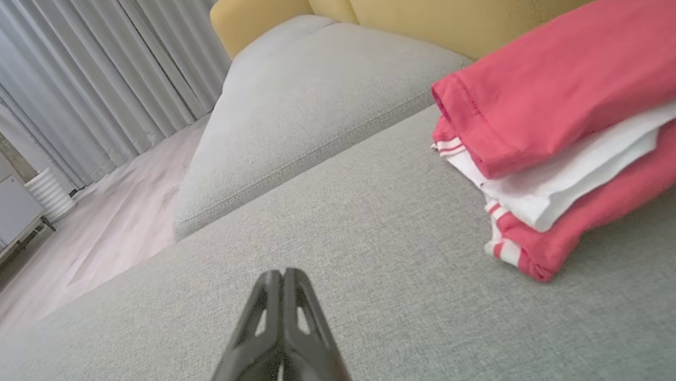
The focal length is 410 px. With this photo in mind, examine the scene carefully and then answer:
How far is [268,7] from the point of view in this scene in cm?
257.2

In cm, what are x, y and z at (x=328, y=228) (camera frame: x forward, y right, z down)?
(30.7, -0.7, 2.8)

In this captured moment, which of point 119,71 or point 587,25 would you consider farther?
point 119,71

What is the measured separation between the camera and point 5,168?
287.2cm

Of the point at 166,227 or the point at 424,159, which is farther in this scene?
the point at 166,227

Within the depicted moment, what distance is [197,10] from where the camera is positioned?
3.276 m

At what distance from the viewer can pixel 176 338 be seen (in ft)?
0.878

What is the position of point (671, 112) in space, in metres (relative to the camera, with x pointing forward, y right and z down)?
(0.200, 0.143, -0.033)

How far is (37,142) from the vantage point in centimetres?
340.7

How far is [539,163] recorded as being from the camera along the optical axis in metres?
0.222

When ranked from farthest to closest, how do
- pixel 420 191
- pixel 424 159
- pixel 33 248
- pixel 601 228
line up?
1. pixel 33 248
2. pixel 424 159
3. pixel 420 191
4. pixel 601 228

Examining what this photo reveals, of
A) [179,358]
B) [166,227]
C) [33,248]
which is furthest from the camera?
[33,248]

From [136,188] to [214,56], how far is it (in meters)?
1.429

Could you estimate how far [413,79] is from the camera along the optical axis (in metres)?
0.639

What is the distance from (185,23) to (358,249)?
3531 millimetres

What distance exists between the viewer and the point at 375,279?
239mm

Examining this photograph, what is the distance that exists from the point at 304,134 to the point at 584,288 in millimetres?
502

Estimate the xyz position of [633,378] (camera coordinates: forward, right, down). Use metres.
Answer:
(0.151, 0.106, 0.067)

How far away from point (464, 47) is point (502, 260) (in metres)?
0.567

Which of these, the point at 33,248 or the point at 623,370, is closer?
the point at 623,370

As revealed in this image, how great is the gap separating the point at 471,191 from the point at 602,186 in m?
0.082

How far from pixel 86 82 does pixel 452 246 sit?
3.879m

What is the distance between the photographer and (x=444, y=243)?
0.794ft
